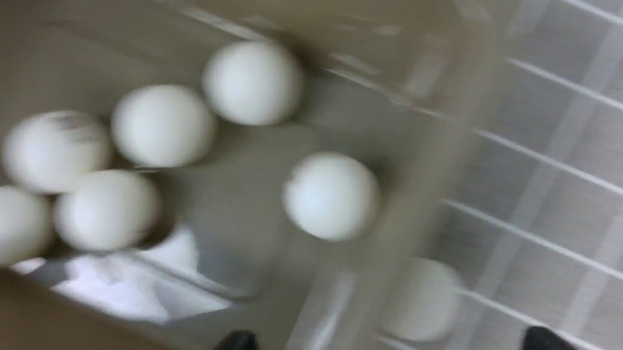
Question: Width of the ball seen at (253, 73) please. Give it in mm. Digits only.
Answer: 39

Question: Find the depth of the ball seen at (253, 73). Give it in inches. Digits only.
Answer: 10.1

